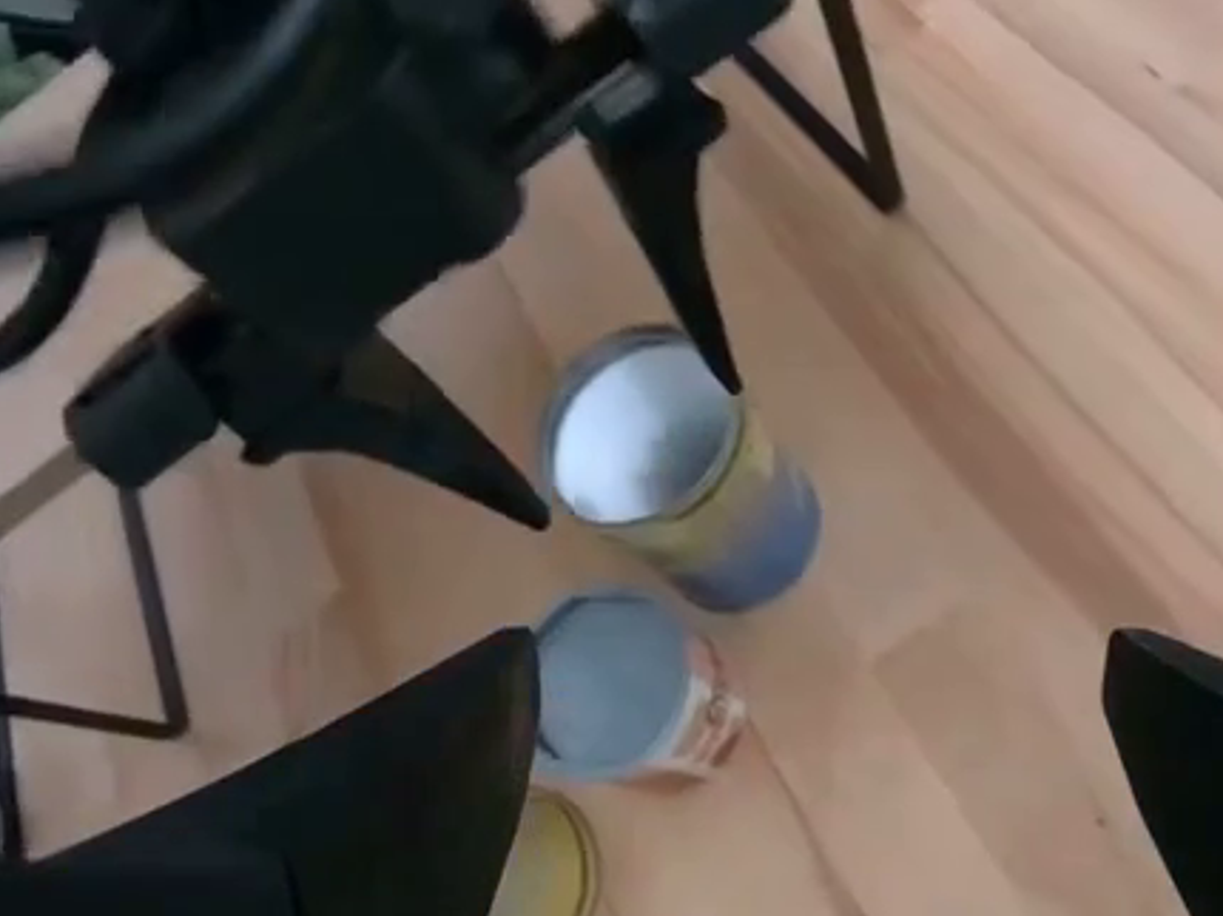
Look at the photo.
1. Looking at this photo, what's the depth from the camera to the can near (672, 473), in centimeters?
27.8 centimeters
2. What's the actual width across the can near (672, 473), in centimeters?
5.5 centimeters
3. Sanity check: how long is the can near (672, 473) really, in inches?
4.4 inches
